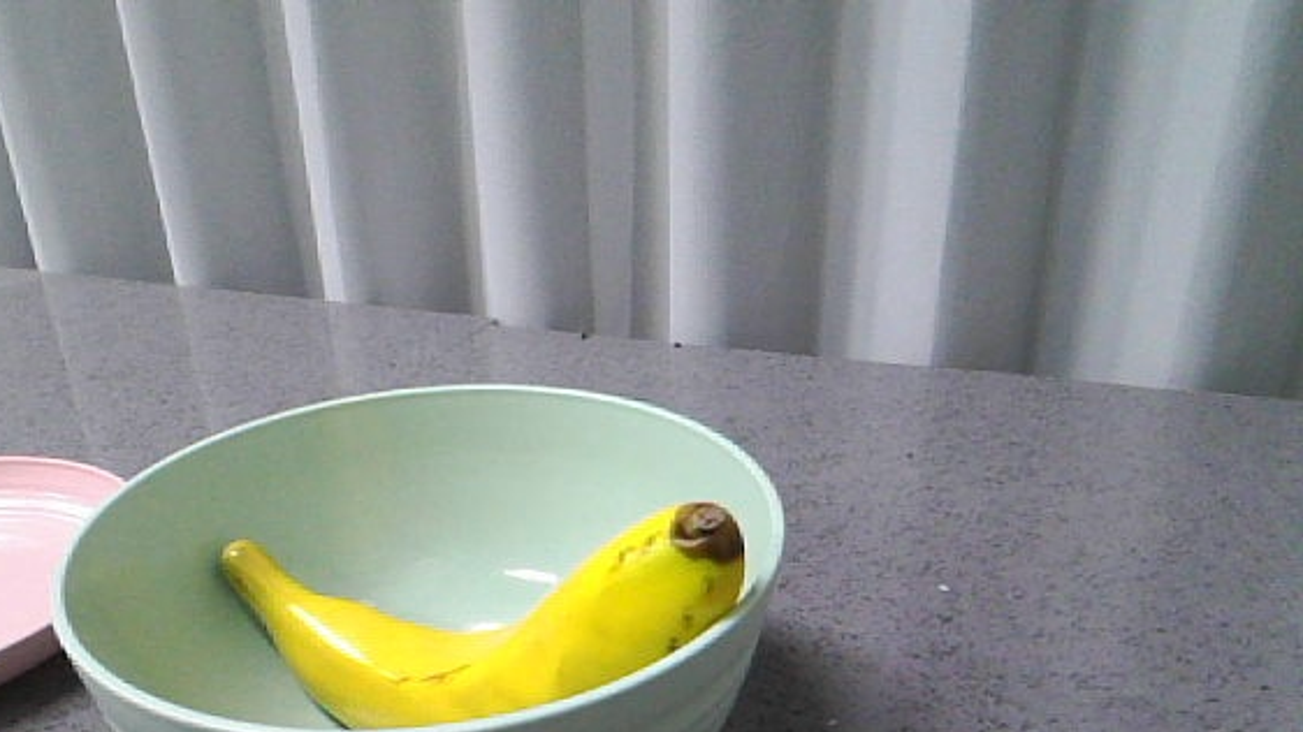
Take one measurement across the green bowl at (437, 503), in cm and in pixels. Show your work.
True span ~ 16.8 cm
Edges: (111, 725), (781, 538)
Apparent span = sqrt((781 - 111)**2 + (725 - 538)**2) = 696 px
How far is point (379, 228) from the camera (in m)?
0.812
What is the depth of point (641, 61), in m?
0.683
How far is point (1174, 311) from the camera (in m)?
0.619
